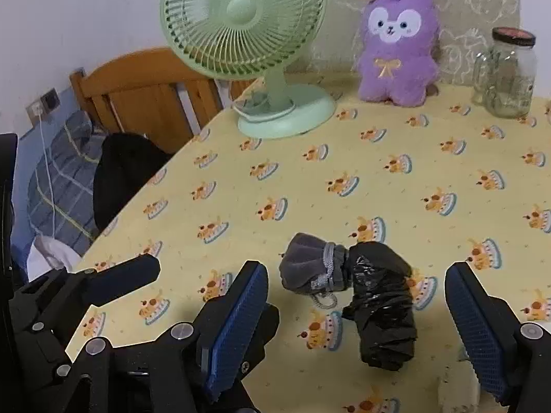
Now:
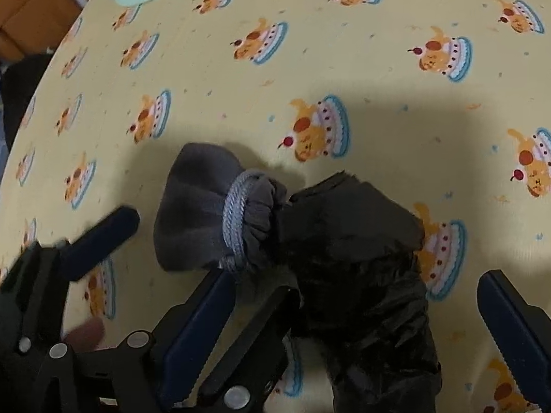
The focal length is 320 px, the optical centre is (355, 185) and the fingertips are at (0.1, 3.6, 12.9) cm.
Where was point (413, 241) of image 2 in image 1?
[407, 273]
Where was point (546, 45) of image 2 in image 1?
[503, 196]
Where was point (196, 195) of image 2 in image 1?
[307, 249]
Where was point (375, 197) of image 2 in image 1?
[388, 249]
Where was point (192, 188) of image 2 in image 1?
[304, 246]
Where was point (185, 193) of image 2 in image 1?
[301, 248]
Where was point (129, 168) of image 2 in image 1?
[256, 231]
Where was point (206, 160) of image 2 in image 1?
[312, 237]
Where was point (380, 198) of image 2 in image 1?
[390, 251]
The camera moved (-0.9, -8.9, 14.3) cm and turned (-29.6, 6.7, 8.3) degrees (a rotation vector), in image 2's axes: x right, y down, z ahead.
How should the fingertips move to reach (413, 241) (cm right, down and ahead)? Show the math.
Same point in image 1: (407, 273)
Lens distortion: small
Corrected for the turn = (407, 273) rotated by (29.6, -6.7, -8.3) degrees = (368, 99)
Disparity in y = 99 - 241 = -142 px
Pixels from centre = 99 - 185 = -86 px
Depth = (focal length · move down - pixels from centre · move ahead) / disparity = (320 · (-8.9) - (-86) · 14.3) / (-142) = (-2848 - (-1229.8)) / (-142) = -1618.2 / (-142) = 11.4 cm
Right of the camera = (x - centre x) · depth / focal length = (413 - 355) · 11.4 / 320 = 2.1 cm
Down from the camera = (y - centre y) · depth / focal length = (241 - 185) · 11.4 / 320 = 2.0 cm
Offset = (right, down, depth) - fingertips = (2.1, 2.0, 11.4) - (0.1, 3.6, 12.9) = (2.0, -1.6, -1.5) cm
Would closing now pinch that exact spot? no
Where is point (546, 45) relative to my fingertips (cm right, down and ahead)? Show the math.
Same point in image 1: (503, 196)
Lens distortion: too large to triangulate
Depth by eye ≈ 17.0 cm
Right of the camera ≈ 12.7 cm
Down from the camera ≈ -9.3 cm
Offset = (right, down, depth) - fingertips = (12.7, -9.3, 17.0) - (0.1, 3.6, 12.9) = (12.6, -12.9, 4.1) cm
Would closing now pinch that exact spot? no
